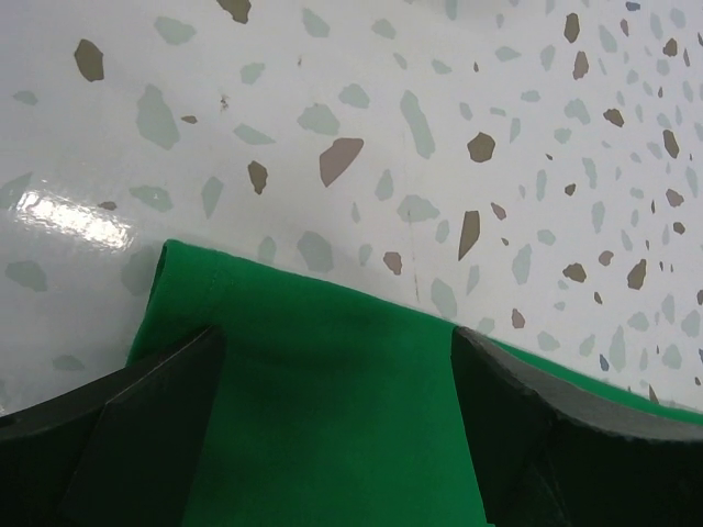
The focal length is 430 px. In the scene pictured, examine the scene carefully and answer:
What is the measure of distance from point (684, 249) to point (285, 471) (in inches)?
11.78

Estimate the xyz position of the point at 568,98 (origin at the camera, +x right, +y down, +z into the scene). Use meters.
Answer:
(0.122, -0.098, 0.247)

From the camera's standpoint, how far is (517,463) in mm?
89

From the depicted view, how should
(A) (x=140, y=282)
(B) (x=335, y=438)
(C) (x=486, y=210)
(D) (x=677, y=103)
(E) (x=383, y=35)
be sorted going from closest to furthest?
(A) (x=140, y=282), (B) (x=335, y=438), (E) (x=383, y=35), (C) (x=486, y=210), (D) (x=677, y=103)

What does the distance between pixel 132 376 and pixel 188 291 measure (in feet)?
0.156

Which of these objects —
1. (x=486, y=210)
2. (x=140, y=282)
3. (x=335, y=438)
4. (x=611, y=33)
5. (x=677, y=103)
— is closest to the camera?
(x=140, y=282)

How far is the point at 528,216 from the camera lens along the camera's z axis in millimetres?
226

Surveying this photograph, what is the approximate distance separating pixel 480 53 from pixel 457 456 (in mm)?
198

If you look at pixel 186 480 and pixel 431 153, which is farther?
pixel 431 153

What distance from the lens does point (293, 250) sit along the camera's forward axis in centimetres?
16.8

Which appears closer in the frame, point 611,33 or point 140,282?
point 140,282

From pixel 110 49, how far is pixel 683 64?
36.5 centimetres

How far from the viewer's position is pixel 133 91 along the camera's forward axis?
0.147m

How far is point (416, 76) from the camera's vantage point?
0.657 feet

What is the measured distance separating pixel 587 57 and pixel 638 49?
5.6 centimetres

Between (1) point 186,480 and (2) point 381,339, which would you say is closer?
(1) point 186,480

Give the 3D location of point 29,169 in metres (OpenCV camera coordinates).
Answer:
(-0.103, -0.030, 0.132)

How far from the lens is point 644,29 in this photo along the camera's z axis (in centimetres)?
28.7

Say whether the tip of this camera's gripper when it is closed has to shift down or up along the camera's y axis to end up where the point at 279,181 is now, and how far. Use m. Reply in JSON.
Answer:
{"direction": "up", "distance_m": 0.058}

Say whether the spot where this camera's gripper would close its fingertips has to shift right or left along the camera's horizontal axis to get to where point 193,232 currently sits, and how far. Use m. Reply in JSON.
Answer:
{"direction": "left", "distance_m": 0.051}

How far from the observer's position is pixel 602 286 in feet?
0.820

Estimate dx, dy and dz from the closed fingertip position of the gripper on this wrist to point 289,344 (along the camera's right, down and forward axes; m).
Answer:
(-0.017, 0.004, 0.009)

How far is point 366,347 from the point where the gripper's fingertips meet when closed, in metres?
0.028

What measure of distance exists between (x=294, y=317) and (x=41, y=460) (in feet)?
0.321

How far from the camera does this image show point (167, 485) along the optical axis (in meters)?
0.104

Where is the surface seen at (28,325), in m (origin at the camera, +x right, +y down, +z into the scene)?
(-0.101, 0.018, 0.129)

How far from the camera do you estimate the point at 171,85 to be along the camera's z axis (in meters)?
0.152
